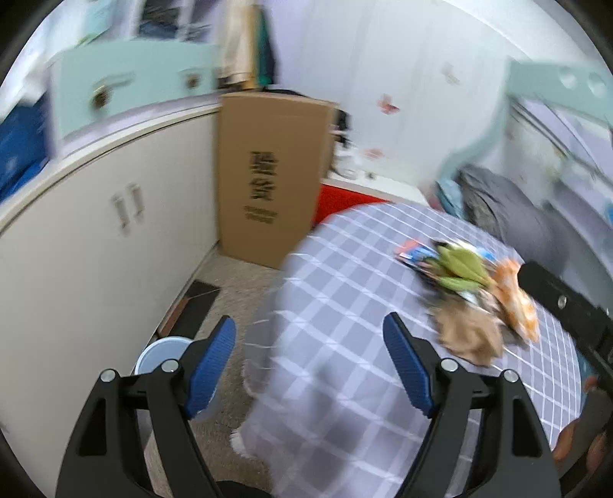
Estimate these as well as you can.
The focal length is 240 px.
Prompt: how far between the tall cardboard box at (268, 180) and the spot at pixel (244, 159)
If something is missing from the image, reply "N/A".
Response: 14cm

Prompt: I want to know how far the spot at pixel (280, 87) is from the camera.
Response: 118cm

